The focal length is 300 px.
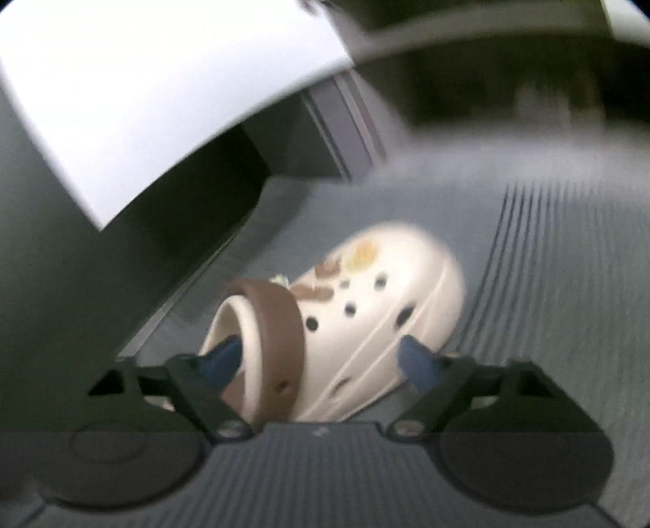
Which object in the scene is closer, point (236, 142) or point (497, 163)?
point (497, 163)

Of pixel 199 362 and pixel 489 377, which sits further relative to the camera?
pixel 199 362

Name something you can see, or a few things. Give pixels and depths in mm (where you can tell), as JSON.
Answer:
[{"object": "cream clog", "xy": [345, 320]}, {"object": "bright white slanted panel", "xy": [134, 101], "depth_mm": 229}]

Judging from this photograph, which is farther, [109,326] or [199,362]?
[109,326]

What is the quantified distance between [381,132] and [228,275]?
33.7 cm

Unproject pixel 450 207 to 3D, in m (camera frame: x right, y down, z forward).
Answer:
(0.111, -0.059, 0.249)

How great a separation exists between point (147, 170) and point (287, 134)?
262mm

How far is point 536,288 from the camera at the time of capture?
15.5 centimetres

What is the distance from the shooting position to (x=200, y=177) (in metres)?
0.466

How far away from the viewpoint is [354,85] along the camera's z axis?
44.2 centimetres

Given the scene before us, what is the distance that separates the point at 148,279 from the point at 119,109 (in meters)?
0.283

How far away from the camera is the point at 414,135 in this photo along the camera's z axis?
1.316 ft

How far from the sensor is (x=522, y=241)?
0.604 feet

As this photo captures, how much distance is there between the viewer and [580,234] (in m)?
0.159

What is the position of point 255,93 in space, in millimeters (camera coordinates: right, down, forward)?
(-87, -226, 326)

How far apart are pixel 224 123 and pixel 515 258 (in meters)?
0.323

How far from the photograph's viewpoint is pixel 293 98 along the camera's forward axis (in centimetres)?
40.1

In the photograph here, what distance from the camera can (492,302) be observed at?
166 millimetres
